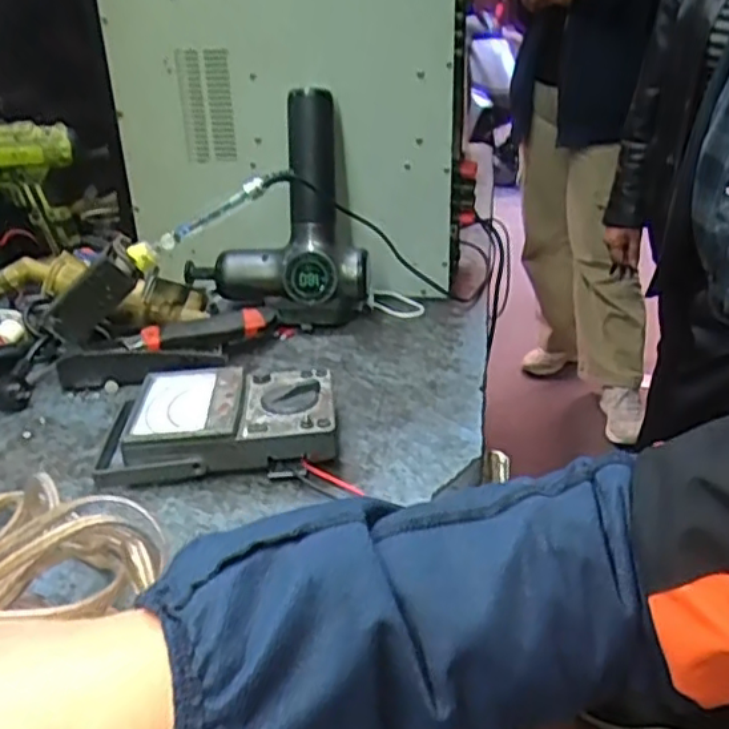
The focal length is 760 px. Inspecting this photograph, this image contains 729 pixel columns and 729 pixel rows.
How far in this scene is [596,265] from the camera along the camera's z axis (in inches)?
91.33

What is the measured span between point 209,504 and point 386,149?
0.480 metres

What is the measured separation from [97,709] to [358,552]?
0.108 metres

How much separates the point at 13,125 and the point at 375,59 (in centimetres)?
41.1

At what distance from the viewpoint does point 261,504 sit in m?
0.575

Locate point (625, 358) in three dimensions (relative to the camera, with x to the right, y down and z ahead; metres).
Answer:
(0.743, -0.017, 2.150)

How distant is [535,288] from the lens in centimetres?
250.9

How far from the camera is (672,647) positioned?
1.017 ft

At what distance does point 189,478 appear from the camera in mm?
592

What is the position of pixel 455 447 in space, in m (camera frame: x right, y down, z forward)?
(0.076, 0.069, 0.629)

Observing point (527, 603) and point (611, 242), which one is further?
point (611, 242)

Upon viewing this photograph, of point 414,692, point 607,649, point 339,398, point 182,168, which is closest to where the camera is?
point 414,692

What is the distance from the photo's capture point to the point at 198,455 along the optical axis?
22.99 inches

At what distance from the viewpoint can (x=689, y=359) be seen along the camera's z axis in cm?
90.4

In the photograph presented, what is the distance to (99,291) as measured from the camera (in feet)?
2.395

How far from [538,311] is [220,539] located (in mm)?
2366

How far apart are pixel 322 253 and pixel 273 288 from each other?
75 millimetres

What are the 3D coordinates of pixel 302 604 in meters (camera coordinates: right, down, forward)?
(-0.023, 0.089, 0.281)

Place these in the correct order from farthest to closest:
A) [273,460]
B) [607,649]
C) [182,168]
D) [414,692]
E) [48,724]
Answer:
[182,168], [273,460], [607,649], [414,692], [48,724]

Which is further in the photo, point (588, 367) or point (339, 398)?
point (588, 367)

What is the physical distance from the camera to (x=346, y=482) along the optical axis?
586mm

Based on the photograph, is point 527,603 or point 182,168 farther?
point 182,168

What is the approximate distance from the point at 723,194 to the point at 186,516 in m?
0.534
